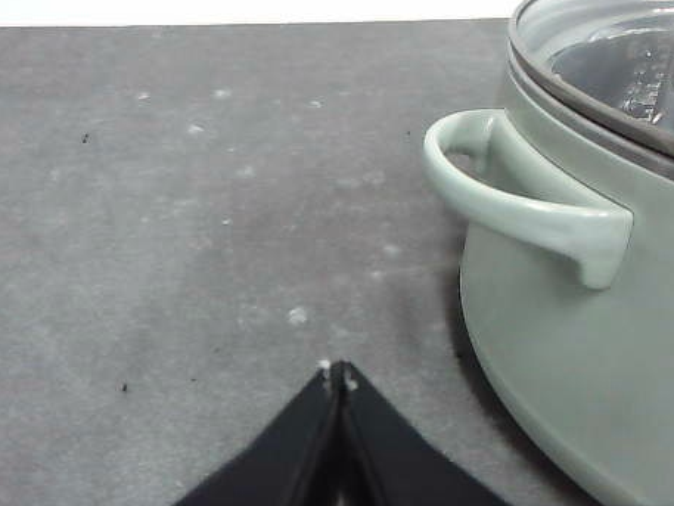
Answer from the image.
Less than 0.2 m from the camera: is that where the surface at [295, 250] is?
no
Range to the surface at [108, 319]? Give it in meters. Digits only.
0.319
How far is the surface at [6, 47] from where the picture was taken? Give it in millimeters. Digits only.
648
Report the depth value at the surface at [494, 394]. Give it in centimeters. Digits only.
28.2
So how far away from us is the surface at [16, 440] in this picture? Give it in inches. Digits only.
10.2
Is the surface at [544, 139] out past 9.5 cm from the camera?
yes
